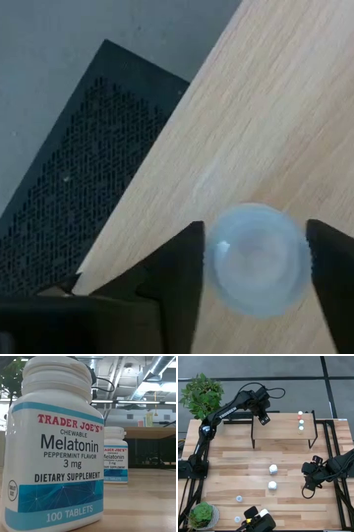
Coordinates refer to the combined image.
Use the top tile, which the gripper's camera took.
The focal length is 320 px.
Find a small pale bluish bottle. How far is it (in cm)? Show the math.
Pixel: (253, 261)
Opposite edges: (205, 261), (310, 261)
Size in pixels = 310 - 205 = 105 px
True size ≈ 2.9 cm
Distance from the camera = focal length * true size / size in pixels = 320 * 2.9 / 105 = 8.8 cm
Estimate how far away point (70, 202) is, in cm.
56.8
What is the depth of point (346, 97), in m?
0.15
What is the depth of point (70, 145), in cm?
57.5
